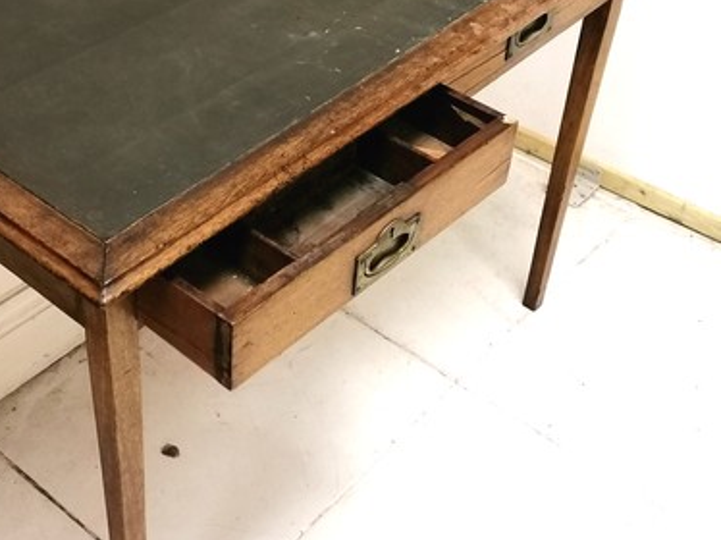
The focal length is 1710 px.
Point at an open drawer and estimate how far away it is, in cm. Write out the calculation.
Location: (328, 236)
Opposite edges: (174, 344), (502, 116)
Span in the image = √((502 − 174)² + (344 − 116)²) = 399 px
Actual span ≈ 45.5 cm
Depth = focal length × actual span ÷ span in the image = 1710 × 45.5 ÷ 399 = 195.0 cm
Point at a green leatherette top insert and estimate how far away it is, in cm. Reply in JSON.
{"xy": [214, 10], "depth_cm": 204.4}
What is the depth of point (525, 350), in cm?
272.3
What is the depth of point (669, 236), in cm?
298.4
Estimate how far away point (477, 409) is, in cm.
261.6
